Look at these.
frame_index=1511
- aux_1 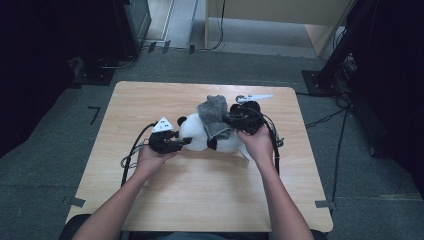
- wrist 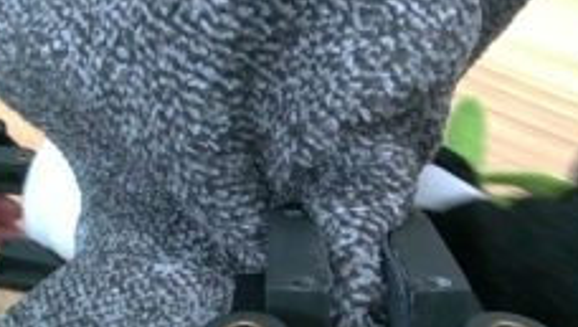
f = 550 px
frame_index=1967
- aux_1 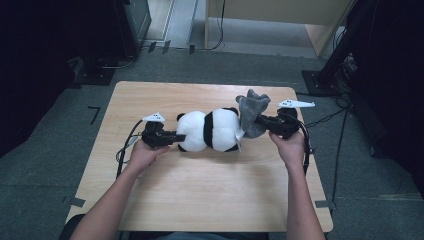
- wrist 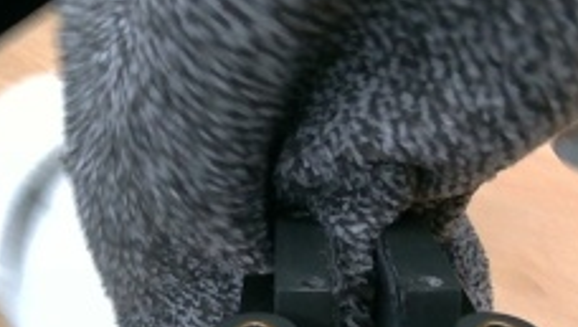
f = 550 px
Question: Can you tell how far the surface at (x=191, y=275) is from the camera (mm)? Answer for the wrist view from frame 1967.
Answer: 99 mm.

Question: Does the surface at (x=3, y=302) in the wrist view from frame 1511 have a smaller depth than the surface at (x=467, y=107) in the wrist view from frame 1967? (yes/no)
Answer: No.

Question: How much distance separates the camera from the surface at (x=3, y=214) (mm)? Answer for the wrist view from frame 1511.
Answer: 244 mm.

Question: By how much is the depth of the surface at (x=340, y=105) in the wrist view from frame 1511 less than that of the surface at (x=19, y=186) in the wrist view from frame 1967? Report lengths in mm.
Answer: 168 mm.

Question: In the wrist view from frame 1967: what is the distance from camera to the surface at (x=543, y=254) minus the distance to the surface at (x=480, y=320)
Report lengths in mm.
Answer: 196 mm.

